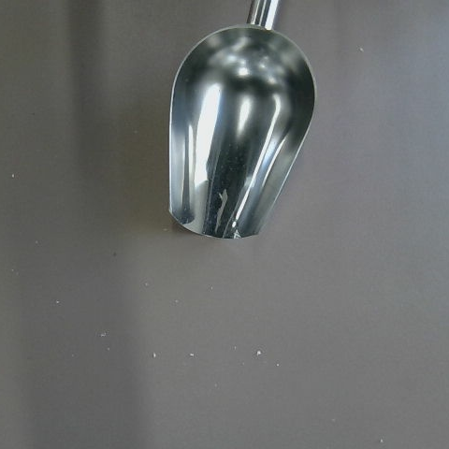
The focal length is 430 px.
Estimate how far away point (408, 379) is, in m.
0.339
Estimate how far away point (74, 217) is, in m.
0.328
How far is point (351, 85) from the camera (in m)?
0.328
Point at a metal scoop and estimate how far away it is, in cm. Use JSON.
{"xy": [243, 91], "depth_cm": 29.2}
